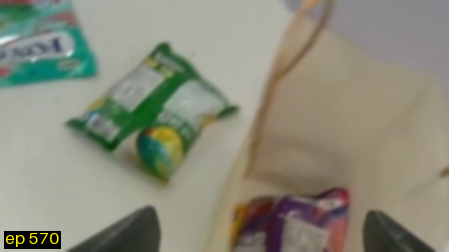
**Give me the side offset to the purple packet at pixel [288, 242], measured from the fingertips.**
Around 1 centimetre right.

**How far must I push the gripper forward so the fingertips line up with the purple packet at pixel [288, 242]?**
The purple packet at pixel [288, 242]: 16 centimetres.

